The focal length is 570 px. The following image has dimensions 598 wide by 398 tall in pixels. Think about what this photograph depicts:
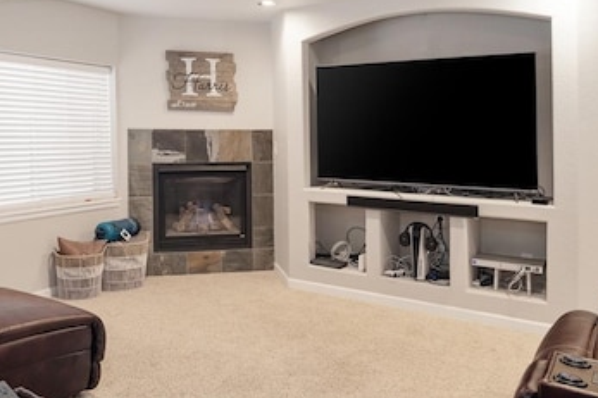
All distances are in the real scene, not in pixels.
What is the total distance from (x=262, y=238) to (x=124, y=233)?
1290 mm

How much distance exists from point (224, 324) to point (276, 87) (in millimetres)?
2277

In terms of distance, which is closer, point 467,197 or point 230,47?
point 467,197

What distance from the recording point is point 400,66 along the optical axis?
4228 mm

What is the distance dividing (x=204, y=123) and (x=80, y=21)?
1.37m

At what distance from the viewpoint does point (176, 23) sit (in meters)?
5.17

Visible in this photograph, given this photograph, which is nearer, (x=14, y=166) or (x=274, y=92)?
(x=14, y=166)

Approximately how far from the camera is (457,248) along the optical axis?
400cm

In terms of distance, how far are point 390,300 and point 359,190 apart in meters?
0.88

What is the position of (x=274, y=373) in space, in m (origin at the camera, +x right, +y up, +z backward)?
(-0.13, -0.93, -3.09)

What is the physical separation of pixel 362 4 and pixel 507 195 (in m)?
1.77

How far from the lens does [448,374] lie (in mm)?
3071

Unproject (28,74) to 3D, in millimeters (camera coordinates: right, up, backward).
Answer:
(-2135, 981, -4397)

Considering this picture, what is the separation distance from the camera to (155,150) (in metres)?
5.20

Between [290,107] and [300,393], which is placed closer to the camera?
[300,393]

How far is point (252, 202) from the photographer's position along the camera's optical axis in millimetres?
5404

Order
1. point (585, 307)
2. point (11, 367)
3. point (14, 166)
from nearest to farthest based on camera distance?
point (11, 367) < point (585, 307) < point (14, 166)

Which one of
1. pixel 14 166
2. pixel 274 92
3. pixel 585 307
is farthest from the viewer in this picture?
pixel 274 92

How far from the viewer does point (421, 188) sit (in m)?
4.21

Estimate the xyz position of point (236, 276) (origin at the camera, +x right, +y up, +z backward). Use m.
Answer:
(-0.57, -0.71, -5.23)

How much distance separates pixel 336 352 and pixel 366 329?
446 millimetres

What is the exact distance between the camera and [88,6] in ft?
15.3

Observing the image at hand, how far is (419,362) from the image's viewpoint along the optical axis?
3230 millimetres
